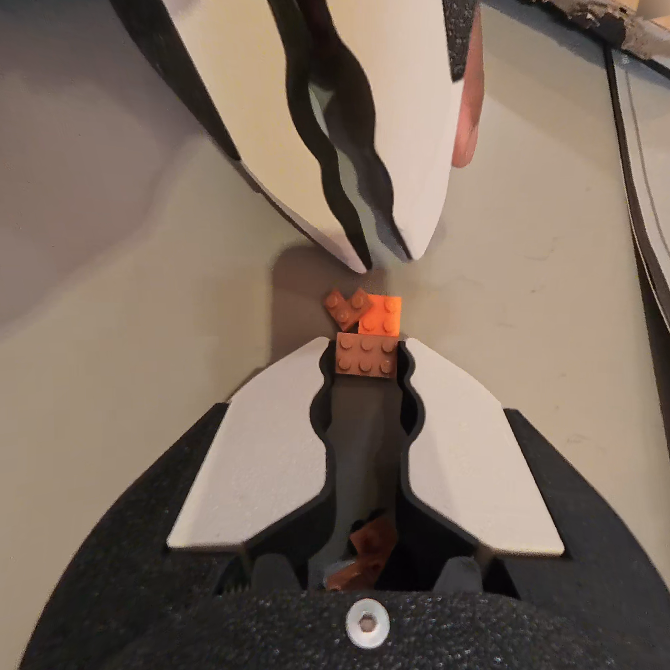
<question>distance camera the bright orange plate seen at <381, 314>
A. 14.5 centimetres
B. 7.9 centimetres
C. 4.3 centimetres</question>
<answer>A. 14.5 centimetres</answer>
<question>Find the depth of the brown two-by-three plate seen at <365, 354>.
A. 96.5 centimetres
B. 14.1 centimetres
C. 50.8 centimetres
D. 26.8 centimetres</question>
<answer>B. 14.1 centimetres</answer>
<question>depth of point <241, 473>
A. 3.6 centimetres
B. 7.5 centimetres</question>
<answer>B. 7.5 centimetres</answer>
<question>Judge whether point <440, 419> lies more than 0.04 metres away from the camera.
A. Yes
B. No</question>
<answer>A. Yes</answer>
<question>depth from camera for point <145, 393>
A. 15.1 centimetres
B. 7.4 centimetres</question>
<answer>A. 15.1 centimetres</answer>
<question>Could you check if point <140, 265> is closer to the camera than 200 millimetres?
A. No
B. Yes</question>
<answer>B. Yes</answer>
